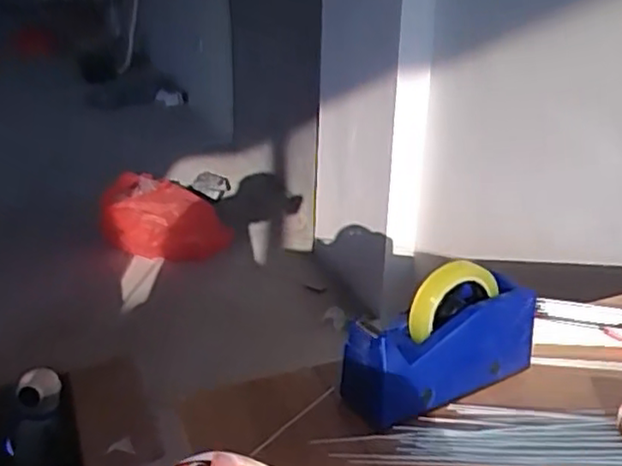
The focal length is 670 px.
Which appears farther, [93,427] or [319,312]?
[319,312]

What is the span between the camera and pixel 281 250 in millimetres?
2190

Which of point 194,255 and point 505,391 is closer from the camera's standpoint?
point 505,391

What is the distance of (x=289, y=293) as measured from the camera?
1922mm

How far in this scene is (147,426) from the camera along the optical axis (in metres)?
1.141

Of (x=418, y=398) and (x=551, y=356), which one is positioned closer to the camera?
(x=418, y=398)

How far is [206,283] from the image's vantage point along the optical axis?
6.833ft

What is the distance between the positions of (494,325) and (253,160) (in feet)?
7.607

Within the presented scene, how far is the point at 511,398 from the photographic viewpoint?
0.693m

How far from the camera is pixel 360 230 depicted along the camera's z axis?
1.813 meters

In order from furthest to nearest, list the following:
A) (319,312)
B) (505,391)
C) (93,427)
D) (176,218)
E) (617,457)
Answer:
1. (176,218)
2. (319,312)
3. (93,427)
4. (505,391)
5. (617,457)

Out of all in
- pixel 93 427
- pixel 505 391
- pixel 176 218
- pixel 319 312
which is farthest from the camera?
pixel 176 218

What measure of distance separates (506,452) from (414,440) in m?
0.083

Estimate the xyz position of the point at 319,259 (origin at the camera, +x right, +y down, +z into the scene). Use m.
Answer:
(0.026, 0.082, 2.101)

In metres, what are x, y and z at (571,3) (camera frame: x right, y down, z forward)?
(0.392, -0.344, 1.002)

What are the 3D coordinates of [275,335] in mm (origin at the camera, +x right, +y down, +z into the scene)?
(-97, 279, 1820)

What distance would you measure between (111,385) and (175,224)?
39.63 inches

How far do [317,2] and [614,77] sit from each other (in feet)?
5.807

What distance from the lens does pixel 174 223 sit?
211.0 cm

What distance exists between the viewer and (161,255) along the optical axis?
214.1 centimetres

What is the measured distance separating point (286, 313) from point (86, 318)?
30.76 inches

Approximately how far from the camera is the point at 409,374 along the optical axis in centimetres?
62.2

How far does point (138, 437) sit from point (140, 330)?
1027 millimetres
